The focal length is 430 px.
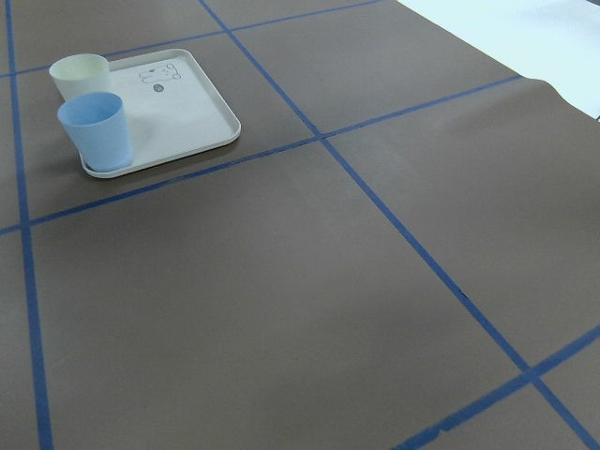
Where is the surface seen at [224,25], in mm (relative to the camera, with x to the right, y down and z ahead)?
(-159, -410, 898)

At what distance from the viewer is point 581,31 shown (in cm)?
112.2

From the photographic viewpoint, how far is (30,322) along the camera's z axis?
427mm

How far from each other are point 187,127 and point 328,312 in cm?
37.2

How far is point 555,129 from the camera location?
64.8cm

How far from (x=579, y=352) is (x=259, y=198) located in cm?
37.7

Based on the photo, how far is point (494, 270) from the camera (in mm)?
470

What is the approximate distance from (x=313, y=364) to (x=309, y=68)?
553 millimetres

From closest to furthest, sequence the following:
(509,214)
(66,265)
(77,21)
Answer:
(66,265) → (509,214) → (77,21)

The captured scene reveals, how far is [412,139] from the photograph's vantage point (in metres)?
0.632

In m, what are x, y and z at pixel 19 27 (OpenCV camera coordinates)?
(-0.586, -0.408, 0.895)

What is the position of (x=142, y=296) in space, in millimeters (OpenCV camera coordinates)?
(-163, 76, 448)

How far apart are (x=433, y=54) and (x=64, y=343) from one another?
2.469 ft

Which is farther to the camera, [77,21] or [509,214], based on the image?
[77,21]

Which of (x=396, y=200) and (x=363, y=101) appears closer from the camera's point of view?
(x=396, y=200)

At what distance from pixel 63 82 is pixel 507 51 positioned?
0.964 metres

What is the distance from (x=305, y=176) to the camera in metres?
0.575

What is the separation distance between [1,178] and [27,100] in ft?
0.649

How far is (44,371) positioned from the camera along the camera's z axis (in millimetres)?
392

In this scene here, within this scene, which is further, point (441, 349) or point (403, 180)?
point (403, 180)

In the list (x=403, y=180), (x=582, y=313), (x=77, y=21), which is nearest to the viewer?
(x=582, y=313)

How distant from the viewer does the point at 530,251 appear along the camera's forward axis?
0.488 meters

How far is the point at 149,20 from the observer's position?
917mm
